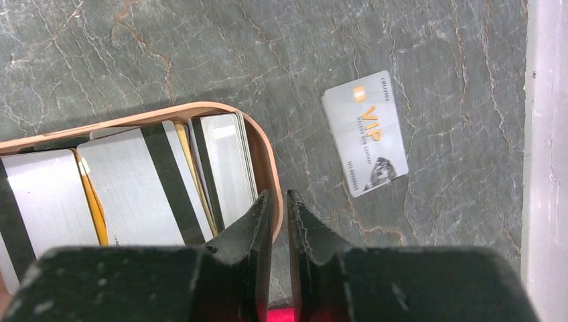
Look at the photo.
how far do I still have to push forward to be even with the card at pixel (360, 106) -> 90 mm
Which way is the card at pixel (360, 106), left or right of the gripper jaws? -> Right
